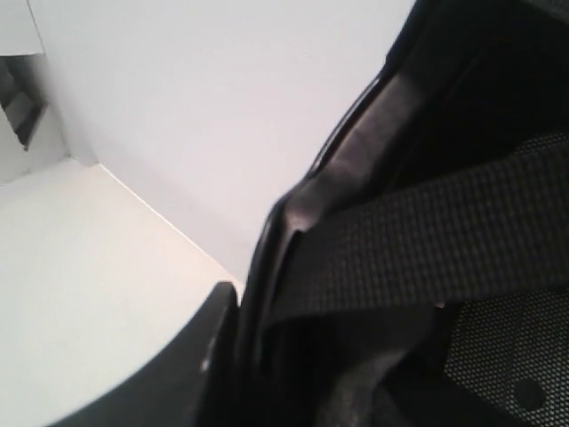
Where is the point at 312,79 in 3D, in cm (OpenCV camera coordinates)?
(4.6, -18.2, 69.2)

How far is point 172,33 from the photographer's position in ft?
3.115

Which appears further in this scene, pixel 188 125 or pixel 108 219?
pixel 108 219

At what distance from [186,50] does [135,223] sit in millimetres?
822

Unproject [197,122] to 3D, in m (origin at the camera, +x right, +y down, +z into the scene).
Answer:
(-0.202, -0.173, 1.040)

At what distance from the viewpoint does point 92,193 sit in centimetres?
178.7

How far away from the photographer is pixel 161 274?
1.362m

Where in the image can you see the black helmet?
(427, 223)

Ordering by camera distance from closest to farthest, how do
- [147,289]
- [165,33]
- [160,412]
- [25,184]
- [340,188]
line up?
1. [160,412]
2. [340,188]
3. [165,33]
4. [147,289]
5. [25,184]

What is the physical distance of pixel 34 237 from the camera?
1642 mm

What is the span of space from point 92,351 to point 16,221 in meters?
0.820

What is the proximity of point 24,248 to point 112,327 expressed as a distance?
593mm

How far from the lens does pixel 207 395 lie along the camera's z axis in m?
0.070

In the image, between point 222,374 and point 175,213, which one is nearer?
point 222,374

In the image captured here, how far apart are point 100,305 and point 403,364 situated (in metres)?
1.407

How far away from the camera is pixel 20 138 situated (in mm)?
2076

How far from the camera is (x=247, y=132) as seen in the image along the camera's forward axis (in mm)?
899

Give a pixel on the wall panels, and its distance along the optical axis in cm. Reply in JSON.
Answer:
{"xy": [76, 98], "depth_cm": 169.2}

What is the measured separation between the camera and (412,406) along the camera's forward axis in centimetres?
6.3
